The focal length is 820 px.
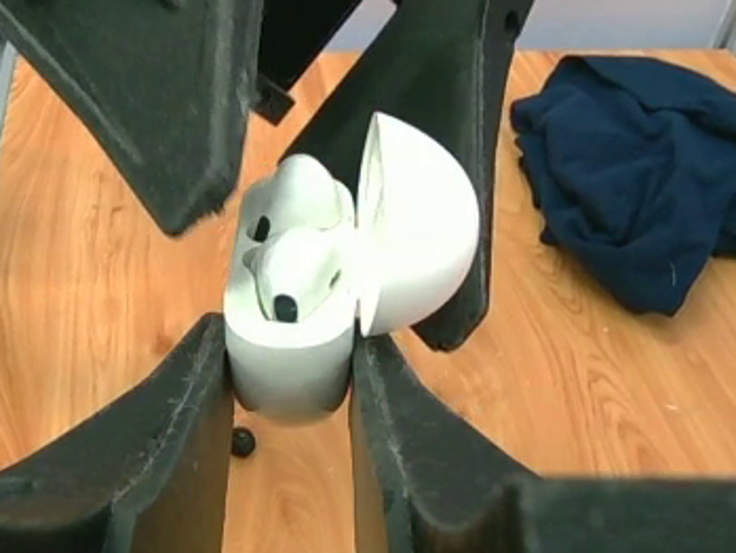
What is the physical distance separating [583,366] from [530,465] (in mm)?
87

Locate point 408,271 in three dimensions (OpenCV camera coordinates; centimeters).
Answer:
(0.6, -0.1, 12.2)

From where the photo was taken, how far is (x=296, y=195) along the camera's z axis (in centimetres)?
13.3

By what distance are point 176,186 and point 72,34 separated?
46 mm

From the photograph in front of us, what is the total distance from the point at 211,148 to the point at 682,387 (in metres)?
0.464

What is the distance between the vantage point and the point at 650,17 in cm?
84.4

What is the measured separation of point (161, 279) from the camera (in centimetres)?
52.1

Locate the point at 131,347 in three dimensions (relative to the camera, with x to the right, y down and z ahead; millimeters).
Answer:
(-139, 41, 479)

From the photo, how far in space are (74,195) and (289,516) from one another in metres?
0.288

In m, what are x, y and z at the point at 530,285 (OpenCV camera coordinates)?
(0.109, 0.006, 0.561)

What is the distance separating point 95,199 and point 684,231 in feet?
1.300

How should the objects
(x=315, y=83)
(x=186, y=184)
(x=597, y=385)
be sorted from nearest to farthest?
(x=186, y=184) < (x=597, y=385) < (x=315, y=83)

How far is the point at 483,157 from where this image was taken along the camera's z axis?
0.558 ft

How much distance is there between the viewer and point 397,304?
4.85 inches

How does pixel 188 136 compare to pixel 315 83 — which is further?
pixel 315 83

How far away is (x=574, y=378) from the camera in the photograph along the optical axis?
1.660 feet

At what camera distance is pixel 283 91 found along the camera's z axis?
20.9 centimetres

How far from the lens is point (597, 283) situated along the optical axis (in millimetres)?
571

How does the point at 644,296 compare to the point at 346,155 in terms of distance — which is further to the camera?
the point at 644,296

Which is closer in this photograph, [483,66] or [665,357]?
[483,66]

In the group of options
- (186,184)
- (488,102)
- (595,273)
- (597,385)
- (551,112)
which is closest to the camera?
(186,184)

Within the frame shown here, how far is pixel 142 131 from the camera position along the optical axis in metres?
0.119
